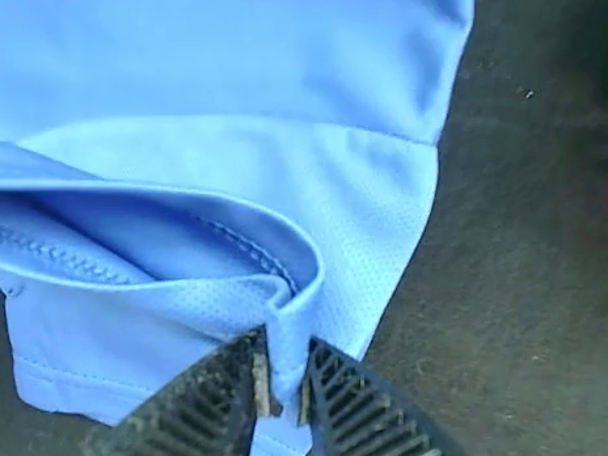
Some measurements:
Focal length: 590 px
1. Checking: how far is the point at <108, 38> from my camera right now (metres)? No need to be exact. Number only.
0.17
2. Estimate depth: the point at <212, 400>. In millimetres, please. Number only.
106
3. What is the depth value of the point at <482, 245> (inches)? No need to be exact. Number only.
8
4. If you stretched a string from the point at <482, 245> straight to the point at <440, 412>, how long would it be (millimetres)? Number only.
66
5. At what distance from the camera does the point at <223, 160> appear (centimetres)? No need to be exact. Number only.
18
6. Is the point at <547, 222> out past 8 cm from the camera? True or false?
True.
